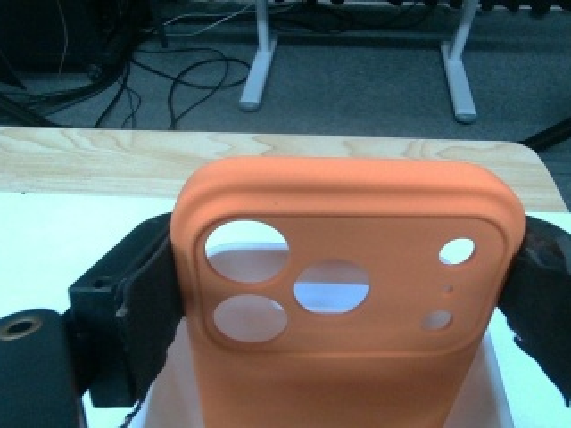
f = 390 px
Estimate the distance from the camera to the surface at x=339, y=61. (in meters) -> 1.55 m
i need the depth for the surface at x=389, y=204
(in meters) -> 0.07 m
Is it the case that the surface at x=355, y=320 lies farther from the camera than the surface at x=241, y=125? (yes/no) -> no
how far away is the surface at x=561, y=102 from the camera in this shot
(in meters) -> 1.37 m
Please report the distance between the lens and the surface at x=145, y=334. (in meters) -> 0.07 m
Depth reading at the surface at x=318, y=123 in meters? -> 1.33 m
